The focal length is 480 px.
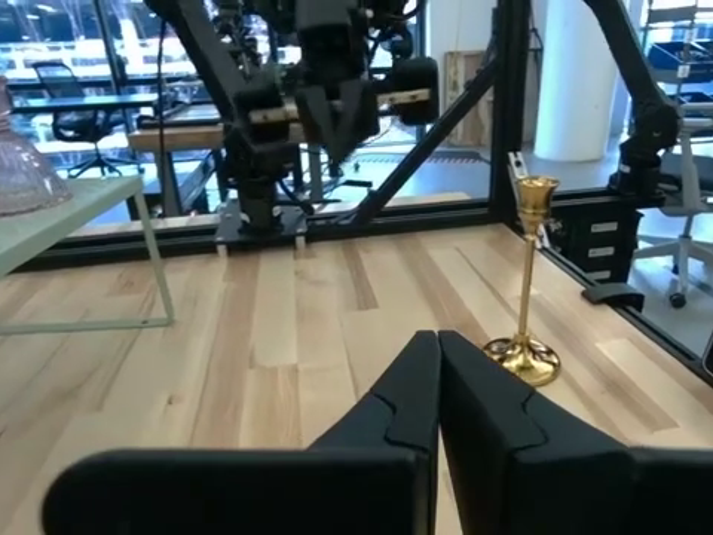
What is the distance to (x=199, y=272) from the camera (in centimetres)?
64.6

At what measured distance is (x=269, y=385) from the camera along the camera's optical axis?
411 mm

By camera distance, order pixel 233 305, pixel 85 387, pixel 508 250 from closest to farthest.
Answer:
pixel 85 387
pixel 233 305
pixel 508 250

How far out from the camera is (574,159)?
429.3 centimetres

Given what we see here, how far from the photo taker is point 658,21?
4.25 meters

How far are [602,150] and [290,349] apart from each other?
15.137 feet

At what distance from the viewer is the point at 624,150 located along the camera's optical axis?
2.444 ft

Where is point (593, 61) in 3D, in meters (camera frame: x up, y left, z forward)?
(1.748, -2.012, 3.917)

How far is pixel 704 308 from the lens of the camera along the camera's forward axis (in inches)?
80.10

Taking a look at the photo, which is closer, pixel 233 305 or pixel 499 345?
pixel 499 345

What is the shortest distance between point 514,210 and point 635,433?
0.46 m

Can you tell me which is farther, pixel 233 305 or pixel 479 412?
pixel 233 305

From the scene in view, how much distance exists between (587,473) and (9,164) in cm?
45.1

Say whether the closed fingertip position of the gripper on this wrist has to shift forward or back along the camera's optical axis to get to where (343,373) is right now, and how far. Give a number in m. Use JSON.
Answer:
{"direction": "forward", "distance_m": 0.312}

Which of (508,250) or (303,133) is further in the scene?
(508,250)

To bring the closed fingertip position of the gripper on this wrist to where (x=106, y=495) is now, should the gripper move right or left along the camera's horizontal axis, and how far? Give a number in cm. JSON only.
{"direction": "left", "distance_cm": 3.8}

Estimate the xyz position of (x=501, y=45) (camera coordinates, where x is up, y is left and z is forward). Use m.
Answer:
(0.301, -0.197, 0.637)

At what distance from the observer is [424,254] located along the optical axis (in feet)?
2.13

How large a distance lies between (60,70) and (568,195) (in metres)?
4.50

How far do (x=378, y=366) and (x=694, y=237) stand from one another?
115.48 inches

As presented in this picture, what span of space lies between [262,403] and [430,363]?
1.085 ft

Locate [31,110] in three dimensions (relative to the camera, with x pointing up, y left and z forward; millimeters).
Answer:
(1198, 2469, 3867)

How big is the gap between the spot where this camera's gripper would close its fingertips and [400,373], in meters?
0.03

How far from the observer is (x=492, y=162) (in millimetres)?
712

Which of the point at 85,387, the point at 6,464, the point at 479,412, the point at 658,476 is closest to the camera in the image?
the point at 658,476

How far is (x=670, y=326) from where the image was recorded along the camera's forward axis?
193.5 centimetres

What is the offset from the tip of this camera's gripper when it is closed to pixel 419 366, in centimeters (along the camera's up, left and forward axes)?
(0.3, 0.8, -2.4)
